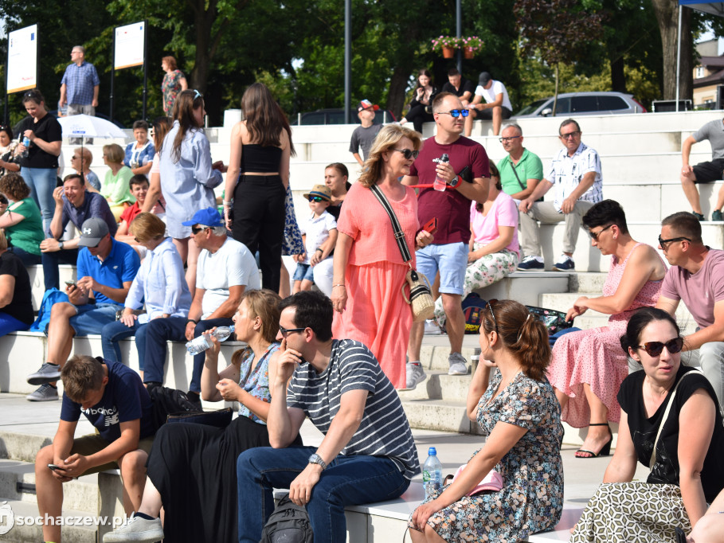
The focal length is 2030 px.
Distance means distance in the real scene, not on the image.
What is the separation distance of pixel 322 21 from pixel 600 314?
4647cm

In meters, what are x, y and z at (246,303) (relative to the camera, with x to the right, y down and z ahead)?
(-0.63, 0.18, 11.15)

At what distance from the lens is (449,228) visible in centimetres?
1377

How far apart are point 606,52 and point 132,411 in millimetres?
42827

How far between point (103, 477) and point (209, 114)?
53.1 m

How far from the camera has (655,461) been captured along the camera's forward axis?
8203 mm

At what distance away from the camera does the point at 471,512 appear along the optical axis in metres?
8.19

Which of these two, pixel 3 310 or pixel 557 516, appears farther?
pixel 3 310

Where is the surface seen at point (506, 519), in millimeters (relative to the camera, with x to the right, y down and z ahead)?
(585, 1007, 8239)

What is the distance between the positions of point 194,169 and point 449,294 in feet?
12.3

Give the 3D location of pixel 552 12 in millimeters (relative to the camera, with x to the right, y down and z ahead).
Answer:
(3658, -4982, 39008)

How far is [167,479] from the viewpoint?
10.1 meters

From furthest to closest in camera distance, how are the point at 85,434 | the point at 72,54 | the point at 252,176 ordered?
the point at 72,54
the point at 252,176
the point at 85,434

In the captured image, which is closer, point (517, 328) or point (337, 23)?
point (517, 328)

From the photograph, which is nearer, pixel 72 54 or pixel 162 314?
pixel 162 314

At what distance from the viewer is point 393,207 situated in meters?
12.3

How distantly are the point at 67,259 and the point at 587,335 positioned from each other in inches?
328

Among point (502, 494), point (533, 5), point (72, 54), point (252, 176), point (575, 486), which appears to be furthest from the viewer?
point (533, 5)

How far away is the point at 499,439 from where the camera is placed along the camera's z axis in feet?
26.6

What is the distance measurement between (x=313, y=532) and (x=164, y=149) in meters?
8.49

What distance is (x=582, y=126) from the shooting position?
97.1 feet

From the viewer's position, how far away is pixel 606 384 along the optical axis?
1163 centimetres

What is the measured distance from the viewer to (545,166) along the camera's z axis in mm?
25251
